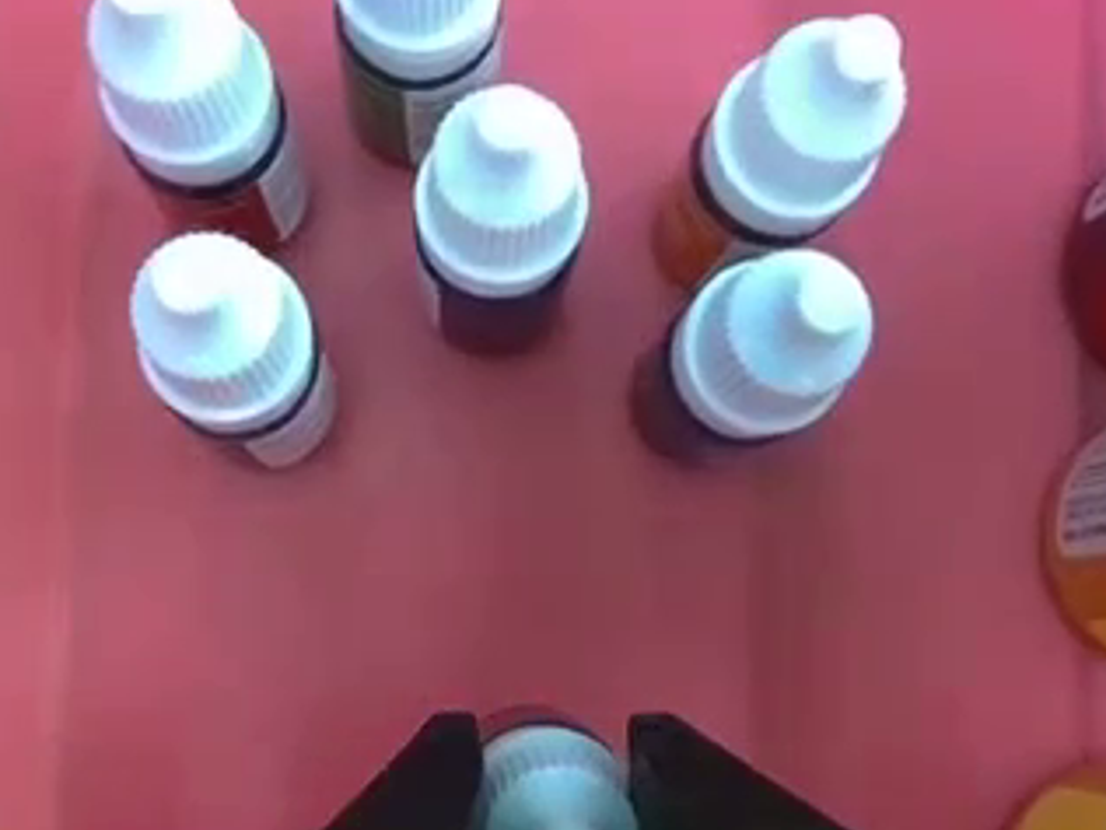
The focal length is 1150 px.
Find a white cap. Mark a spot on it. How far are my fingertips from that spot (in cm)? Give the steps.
Where the fingertips would meet: pixel (576, 783), depth ≈ 10.9 cm
White cap: pixel (498, 201), depth ≈ 10.9 cm
Forward = object depth − fingertip depth = 10.9 − 10.9 = 0.0 cm
Right of the fingertips ≈ -0.7 cm
Down from the fingertips ≈ -5.5 cm
Total distance = √(forward² + right² + down²) = √(0.0² + (-0.7)² + (-5.5)²) = 5.5 cm
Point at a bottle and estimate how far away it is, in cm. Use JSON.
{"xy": [810, 110], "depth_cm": 10.8}
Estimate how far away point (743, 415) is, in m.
0.12
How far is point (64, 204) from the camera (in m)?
0.15
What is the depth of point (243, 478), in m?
0.15
